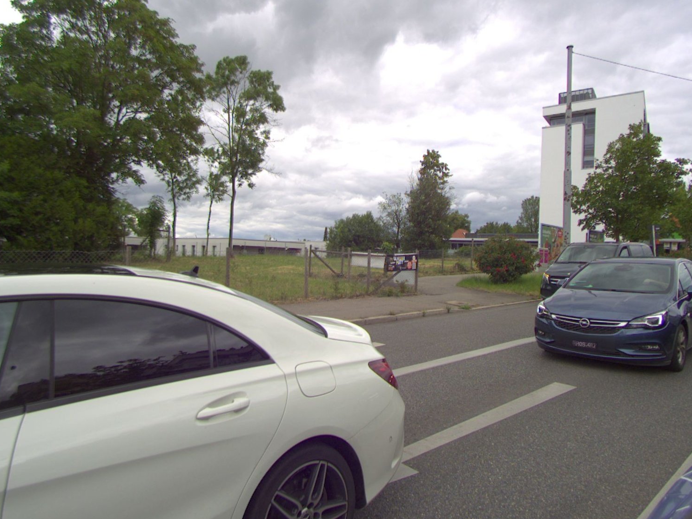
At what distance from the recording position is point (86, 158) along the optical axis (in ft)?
78.8

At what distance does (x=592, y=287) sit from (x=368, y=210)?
5115 cm

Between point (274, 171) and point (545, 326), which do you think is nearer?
point (545, 326)

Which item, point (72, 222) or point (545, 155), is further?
point (545, 155)

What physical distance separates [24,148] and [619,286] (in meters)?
23.5

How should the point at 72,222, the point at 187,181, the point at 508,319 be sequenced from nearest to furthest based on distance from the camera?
the point at 508,319 → the point at 72,222 → the point at 187,181

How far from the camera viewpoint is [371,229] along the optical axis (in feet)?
195

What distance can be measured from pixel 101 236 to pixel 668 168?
29893 mm

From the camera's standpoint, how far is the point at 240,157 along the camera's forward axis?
31.8 m

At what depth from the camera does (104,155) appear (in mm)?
24174

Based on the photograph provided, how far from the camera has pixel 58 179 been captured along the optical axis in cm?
2147

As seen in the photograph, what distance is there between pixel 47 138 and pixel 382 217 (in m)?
45.1

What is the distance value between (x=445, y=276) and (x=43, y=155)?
1986 centimetres

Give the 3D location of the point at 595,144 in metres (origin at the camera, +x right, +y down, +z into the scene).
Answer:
(42.58, -18.95, 80.63)

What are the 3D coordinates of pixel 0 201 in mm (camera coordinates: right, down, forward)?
(-14516, -2352, 18702)

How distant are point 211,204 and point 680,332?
37991mm

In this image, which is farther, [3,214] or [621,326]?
[3,214]

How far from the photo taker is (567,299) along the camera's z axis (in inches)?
265

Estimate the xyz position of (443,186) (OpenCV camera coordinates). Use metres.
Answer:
(13.92, -10.09, 66.72)

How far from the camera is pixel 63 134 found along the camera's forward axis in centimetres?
2079

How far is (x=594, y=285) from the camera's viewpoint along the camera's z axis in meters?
7.11

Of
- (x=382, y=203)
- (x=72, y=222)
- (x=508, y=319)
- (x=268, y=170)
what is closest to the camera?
(x=508, y=319)

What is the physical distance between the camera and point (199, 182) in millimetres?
38214
